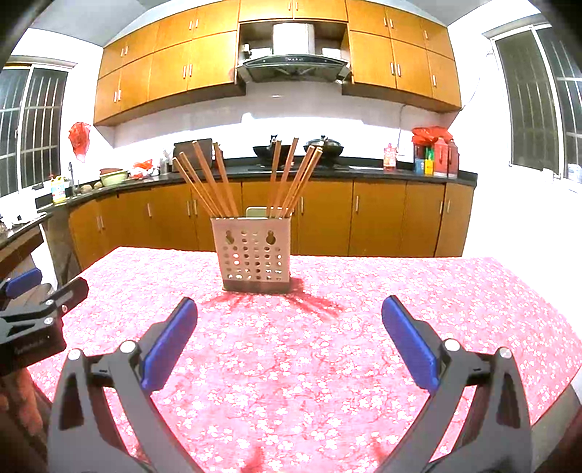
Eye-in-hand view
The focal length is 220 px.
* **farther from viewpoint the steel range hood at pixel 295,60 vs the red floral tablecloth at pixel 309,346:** The steel range hood.
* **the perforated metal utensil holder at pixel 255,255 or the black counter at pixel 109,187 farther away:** The black counter.
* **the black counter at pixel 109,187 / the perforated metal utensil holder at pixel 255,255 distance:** 1.87 m.
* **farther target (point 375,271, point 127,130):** Point 127,130.
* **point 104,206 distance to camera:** 1.30 m.
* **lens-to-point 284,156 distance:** 1.61 m.
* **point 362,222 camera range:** 1.53 m.
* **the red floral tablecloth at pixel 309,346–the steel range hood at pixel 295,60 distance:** 1.72 m.
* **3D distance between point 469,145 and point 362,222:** 1.30 m.
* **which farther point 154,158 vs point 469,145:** Point 154,158.
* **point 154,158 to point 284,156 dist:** 1.40 m.
